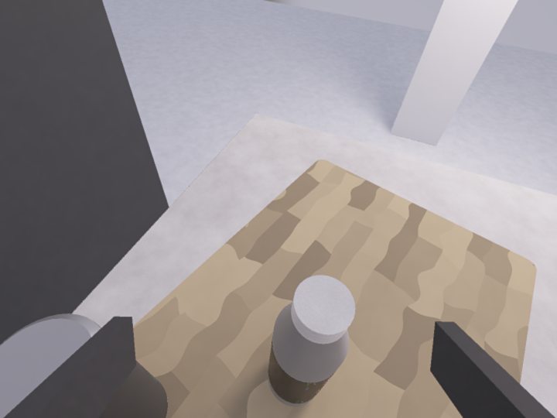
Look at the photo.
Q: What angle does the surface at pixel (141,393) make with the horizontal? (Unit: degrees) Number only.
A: 90
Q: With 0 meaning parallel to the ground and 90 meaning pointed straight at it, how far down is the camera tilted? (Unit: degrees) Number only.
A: 48
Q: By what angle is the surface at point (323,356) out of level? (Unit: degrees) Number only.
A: 71
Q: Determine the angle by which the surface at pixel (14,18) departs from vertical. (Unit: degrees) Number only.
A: 0
